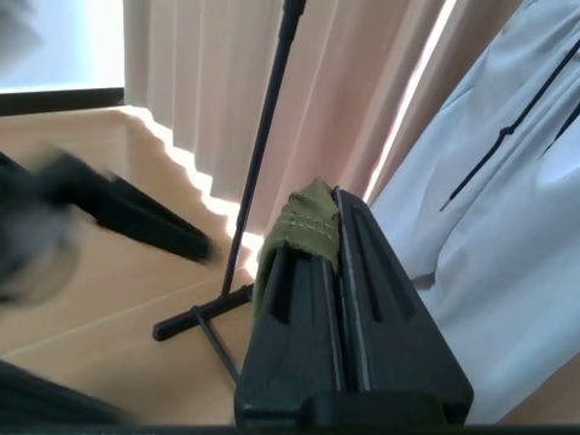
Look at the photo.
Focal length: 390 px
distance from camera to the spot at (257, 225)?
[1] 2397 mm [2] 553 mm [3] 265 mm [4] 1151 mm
4
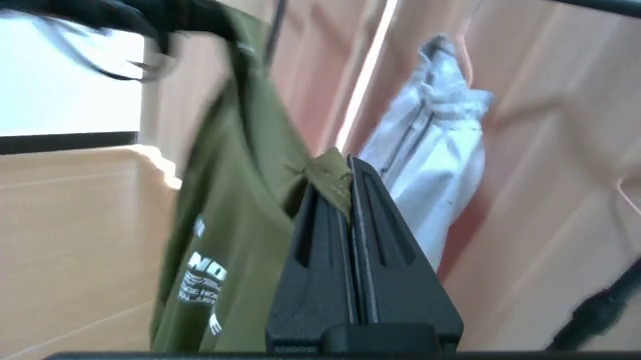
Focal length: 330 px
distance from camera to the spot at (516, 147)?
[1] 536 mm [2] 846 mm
1
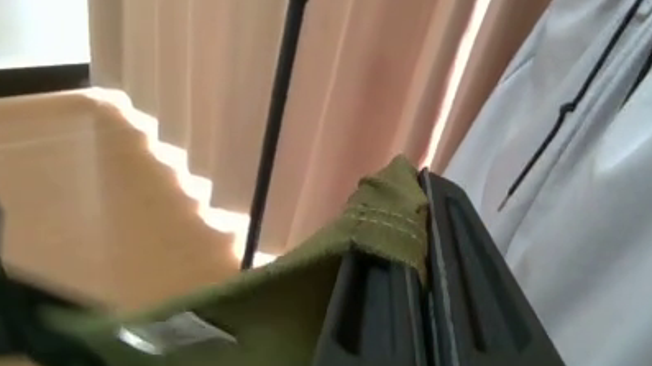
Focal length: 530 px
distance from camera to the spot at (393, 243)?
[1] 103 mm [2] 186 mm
1
